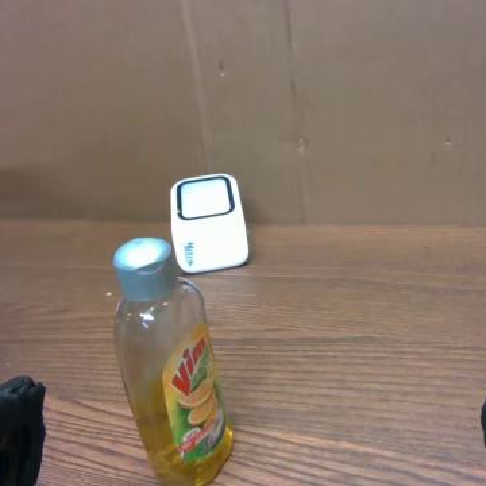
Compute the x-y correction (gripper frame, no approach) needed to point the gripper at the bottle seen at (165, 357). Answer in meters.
0.060 meters left; 0.086 meters down.
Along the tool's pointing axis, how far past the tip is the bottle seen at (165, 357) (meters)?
0.119 meters.
